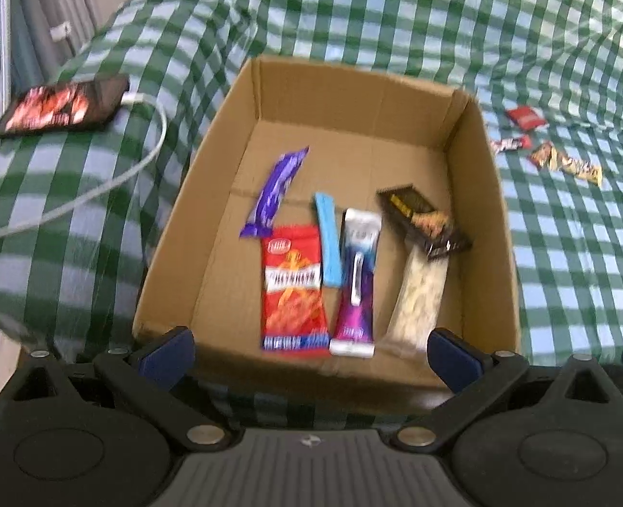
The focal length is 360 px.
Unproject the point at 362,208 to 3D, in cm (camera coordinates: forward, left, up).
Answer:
(40.5, -5.8, 5.2)

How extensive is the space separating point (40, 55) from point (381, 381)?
901mm

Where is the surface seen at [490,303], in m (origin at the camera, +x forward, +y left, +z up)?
(0.284, -0.156, -0.045)

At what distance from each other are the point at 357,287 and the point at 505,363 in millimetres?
252

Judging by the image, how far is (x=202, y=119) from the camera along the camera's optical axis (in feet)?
1.552

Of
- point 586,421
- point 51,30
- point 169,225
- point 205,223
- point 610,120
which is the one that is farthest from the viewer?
point 610,120

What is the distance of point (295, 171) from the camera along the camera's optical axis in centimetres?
39.3

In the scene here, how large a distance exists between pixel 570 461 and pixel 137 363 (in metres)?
0.111

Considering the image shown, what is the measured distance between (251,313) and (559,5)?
0.798 metres

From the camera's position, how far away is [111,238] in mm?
283

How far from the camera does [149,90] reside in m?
0.344

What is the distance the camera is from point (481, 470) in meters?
0.047

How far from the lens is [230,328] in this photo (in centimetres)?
32.9

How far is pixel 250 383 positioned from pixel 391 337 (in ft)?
0.422

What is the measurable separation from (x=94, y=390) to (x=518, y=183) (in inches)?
22.13

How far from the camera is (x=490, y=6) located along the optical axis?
0.500m

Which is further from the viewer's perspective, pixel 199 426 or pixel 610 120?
pixel 610 120

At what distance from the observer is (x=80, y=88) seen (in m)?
0.293

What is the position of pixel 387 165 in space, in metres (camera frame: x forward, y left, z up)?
(0.440, -0.097, 0.112)

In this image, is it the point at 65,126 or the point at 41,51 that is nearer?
the point at 65,126

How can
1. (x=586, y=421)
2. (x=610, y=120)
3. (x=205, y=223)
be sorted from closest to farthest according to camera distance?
(x=586, y=421)
(x=205, y=223)
(x=610, y=120)

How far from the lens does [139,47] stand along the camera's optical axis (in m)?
0.357

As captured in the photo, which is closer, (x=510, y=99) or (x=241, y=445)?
(x=241, y=445)
